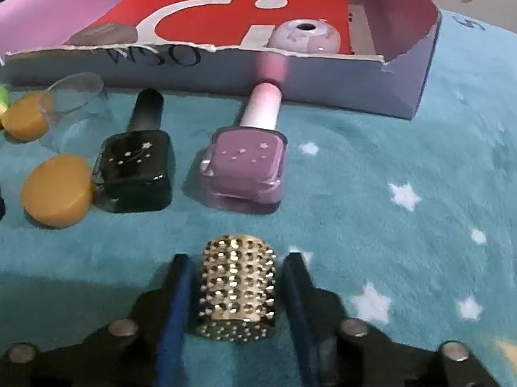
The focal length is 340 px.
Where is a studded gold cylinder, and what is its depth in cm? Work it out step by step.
Position in the image: (236, 305)
Endpoints: (201, 285), (274, 291)
Size in pixels = sqrt((274 - 201)^2 + (291 - 285)^2) = 73 px
Real size ≈ 2.3 cm
Distance from the camera = focal length * real size / size in pixels = 340 * 2.3 / 73 = 10.7 cm
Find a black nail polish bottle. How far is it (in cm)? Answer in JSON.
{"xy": [133, 171], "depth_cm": 14.0}
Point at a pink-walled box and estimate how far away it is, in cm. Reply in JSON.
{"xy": [33, 35], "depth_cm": 25.4}
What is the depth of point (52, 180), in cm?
14.3
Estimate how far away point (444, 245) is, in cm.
12.8
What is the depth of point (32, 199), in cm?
13.7
